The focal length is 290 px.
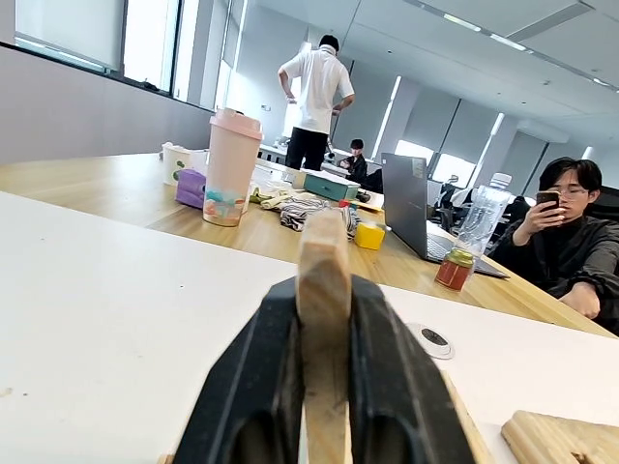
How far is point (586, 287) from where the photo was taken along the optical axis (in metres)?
0.835

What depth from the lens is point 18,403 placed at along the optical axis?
14.6 centimetres

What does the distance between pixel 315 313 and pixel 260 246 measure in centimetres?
39.8

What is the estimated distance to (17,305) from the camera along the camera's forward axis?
20.2 centimetres

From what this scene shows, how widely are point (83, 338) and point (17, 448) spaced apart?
7.6 cm

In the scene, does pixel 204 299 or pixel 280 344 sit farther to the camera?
pixel 204 299

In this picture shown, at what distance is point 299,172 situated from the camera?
3.650 ft

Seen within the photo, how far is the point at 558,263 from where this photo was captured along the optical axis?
1047 mm

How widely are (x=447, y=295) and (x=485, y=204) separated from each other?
0.216 metres

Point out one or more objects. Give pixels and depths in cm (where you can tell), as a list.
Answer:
- laptop (406,204)
- water bottle (481,212)
- wooden desk (115,184)
- pink tumbler (234,164): 47.0 cm

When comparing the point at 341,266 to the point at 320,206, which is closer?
the point at 341,266

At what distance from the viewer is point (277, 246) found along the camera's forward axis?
476mm

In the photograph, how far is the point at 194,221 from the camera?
47.4cm

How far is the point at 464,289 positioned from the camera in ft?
1.759

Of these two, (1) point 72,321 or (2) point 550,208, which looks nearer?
(1) point 72,321

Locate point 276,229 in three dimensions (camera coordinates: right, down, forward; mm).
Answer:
(-79, -46, 551)

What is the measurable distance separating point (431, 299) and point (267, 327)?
405 mm

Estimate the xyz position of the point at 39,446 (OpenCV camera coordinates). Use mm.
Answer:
(-129, 89, 132)
